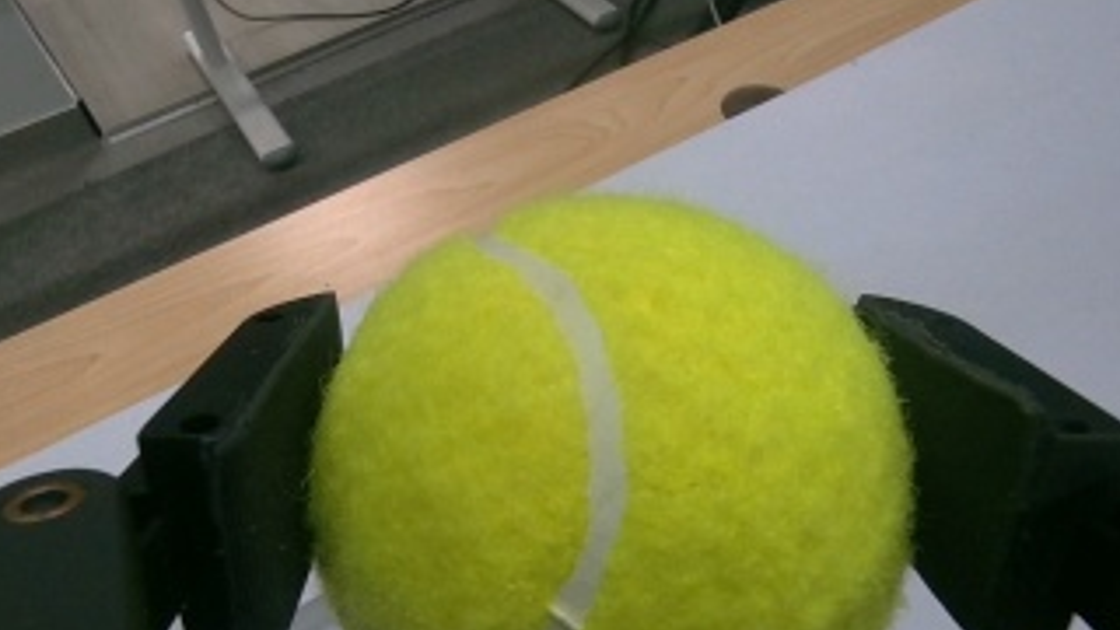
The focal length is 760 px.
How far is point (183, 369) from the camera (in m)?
0.374
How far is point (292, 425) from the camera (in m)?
0.091
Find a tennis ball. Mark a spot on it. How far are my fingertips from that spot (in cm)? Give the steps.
Where the fingertips would meet: pixel (579, 380), depth ≈ 10.8 cm
Tennis ball: pixel (610, 481), depth ≈ 7.3 cm
Ahead = object depth − fingertip depth = 7.3 − 10.8 = -3.5 cm
Right of the fingertips ≈ 0.1 cm
Down from the fingertips ≈ 1.1 cm
Total distance = √(ahead² + right² + down²) = √((-3.5)² + 0.1² + 1.1²) = 3.7 cm
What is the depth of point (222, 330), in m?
0.387
